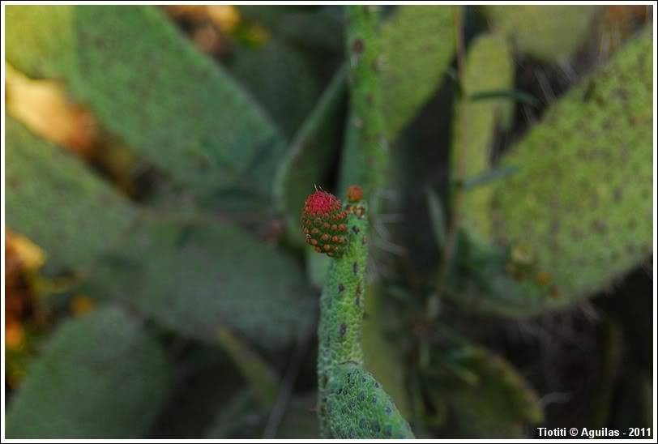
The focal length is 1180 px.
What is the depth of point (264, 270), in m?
0.90
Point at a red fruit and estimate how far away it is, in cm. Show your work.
Pixel: (324, 224)
Edge pixels: (317, 191), (332, 256)
Apparent size = sqrt((332 - 317)^2 + (256 - 191)^2) = 67 px
True size: about 3.2 cm
Depth = focal length * true size / apparent size = 1180 * 3.2 / 67 = 56.4 cm
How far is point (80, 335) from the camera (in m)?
0.88
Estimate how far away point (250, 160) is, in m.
0.89
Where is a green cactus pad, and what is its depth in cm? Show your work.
Pixel: (584, 181)
Edge pixels: (548, 303), (645, 31)
Apparent size = sqrt((645 - 548)^2 + (303 - 31)^2) = 289 px
True size: about 20.3 cm
Depth = focal length * true size / apparent size = 1180 * 20.3 / 289 = 82.9 cm
